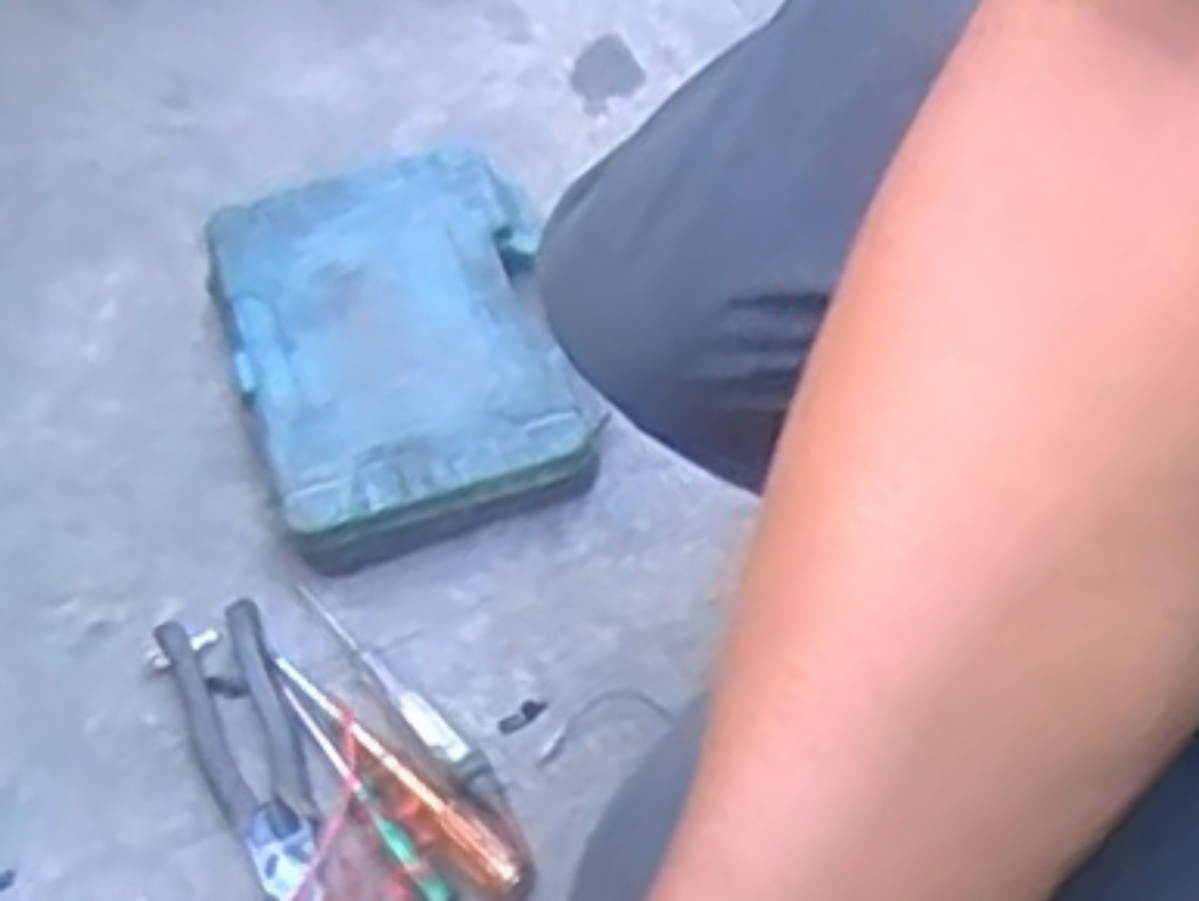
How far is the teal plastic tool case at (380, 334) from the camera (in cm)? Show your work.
Edge pixels: (341, 173), (461, 532)
Real span across the view ~ 22.1 cm
Apparent span = sqrt((461 - 341)**2 + (532 - 173)**2) = 379 px
Focal length ~ 1740 px
Distance from the camera = focal length * real span / apparent span = 1740 * 22.1 / 379 = 101.5 cm
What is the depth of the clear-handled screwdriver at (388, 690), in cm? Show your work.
Edge pixels: (296, 593), (496, 794)
Real span across the view ~ 15.2 cm
Apparent span = sqrt((496 - 296)**2 + (794 - 593)**2) = 284 px
Distance from the camera = focal length * real span / apparent span = 1740 * 15.2 / 284 = 93.1 cm
